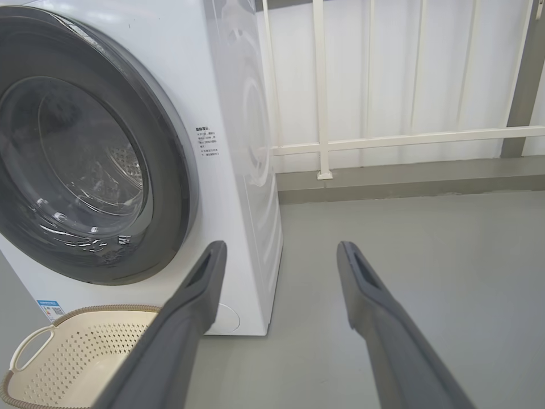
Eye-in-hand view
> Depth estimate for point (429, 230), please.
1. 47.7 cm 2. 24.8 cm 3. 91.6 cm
3. 91.6 cm
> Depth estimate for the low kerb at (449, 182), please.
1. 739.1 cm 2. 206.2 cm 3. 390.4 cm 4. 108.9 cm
4. 108.9 cm
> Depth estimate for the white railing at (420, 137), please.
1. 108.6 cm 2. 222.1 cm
1. 108.6 cm
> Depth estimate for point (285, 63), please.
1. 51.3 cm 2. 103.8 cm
2. 103.8 cm
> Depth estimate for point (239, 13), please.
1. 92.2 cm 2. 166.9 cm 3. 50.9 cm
3. 50.9 cm
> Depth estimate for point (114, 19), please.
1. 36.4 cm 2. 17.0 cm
1. 36.4 cm
